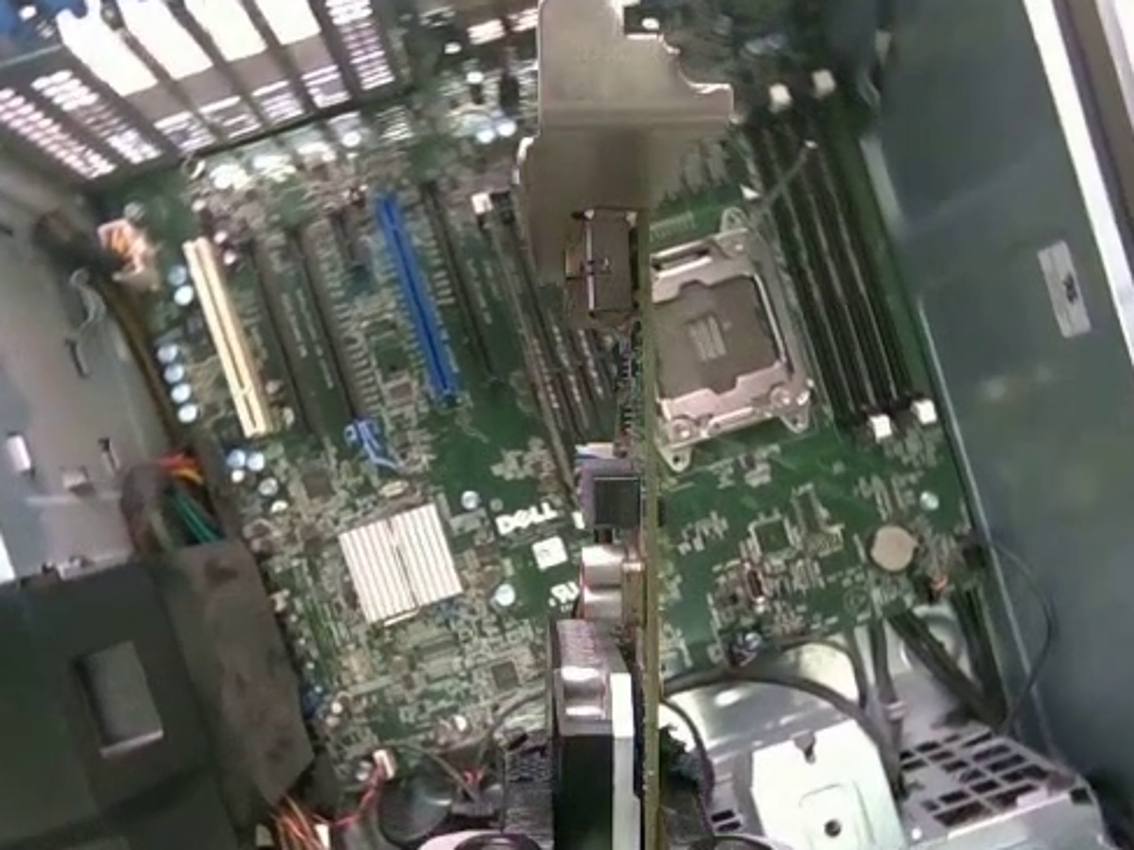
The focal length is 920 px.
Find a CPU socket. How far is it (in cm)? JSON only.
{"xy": [729, 350], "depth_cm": 40.3}
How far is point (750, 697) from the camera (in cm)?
41.5
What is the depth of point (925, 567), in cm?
41.2
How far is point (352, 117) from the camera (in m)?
0.398
